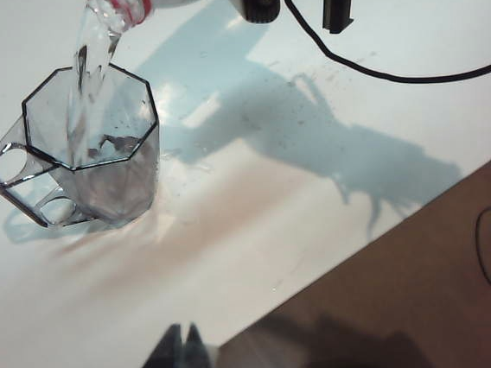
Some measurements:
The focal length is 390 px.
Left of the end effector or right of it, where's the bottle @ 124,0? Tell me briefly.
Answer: Left, I think.
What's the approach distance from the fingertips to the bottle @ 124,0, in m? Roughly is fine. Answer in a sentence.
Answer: I'd say 0.17 m.
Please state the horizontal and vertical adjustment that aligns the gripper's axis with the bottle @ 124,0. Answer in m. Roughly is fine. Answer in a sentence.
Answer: The gripper should go 0.04 m to the left and 0.06 m up.
